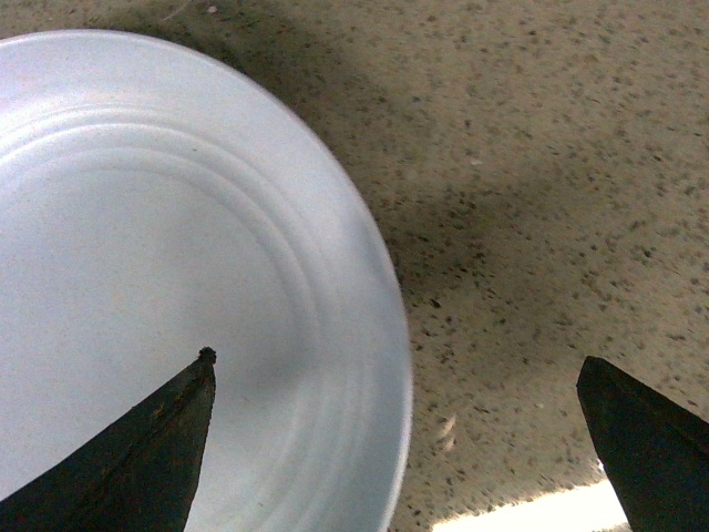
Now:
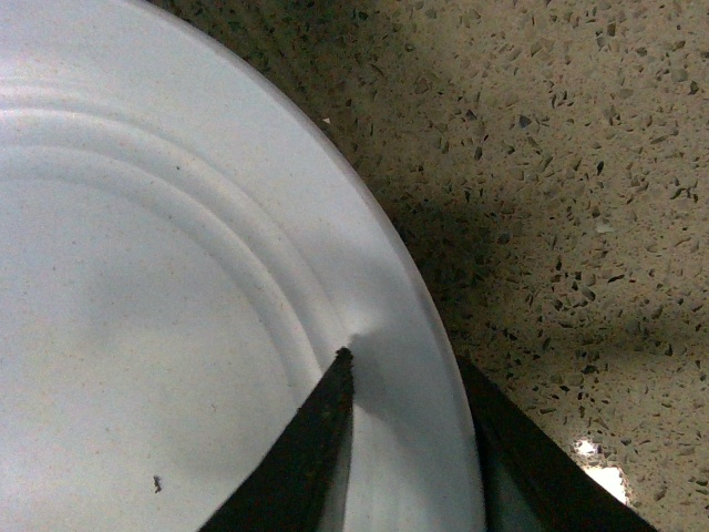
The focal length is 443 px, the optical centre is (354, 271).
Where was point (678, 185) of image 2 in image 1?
[520, 130]
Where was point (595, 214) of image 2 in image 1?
[469, 153]
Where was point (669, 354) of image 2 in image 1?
[529, 240]
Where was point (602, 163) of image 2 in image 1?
[469, 121]
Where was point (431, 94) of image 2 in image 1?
[354, 89]
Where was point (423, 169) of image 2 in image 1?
[353, 136]
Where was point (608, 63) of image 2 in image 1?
[465, 59]
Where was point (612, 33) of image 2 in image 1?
[465, 41]
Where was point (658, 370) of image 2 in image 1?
[524, 252]
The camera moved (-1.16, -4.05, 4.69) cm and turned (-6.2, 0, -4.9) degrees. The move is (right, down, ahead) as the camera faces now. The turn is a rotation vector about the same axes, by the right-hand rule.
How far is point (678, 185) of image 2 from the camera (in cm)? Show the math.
Same point in image 1: (520, 130)
Lens distortion: small
Corrected for the turn = (520, 130) rotated by (6.2, 0, 4.9) degrees = (541, 91)
Shift in x = 541 - 678 = -137 px
Pixels from centre = 541 - 354 = 187 px
Depth = (focal length * move right - pixels from centre * move ahead) / shift = (443 * (-1.16) - 187 * 4.69) / (-137) = (-513.88 - 877.03) / (-137) = -1390.91 / (-137) = 10.2 cm
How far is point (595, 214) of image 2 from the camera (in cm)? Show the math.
Same point in image 1: (469, 153)
Lens distortion: small
Corrected for the turn = (469, 153) rotated by (6.2, 0, 4.9) degrees = (485, 111)
Shift in x = 485 - 595 = -110 px
Pixels from centre = 485 - 354 = 131 px
Depth = (focal length * move right - pixels from centre * move ahead) / shift = (443 * (-1.16) - 131 * 4.69) / (-110) = (-513.88 - 614.39) / (-110) = -1128.27 / (-110) = 10.3 cm
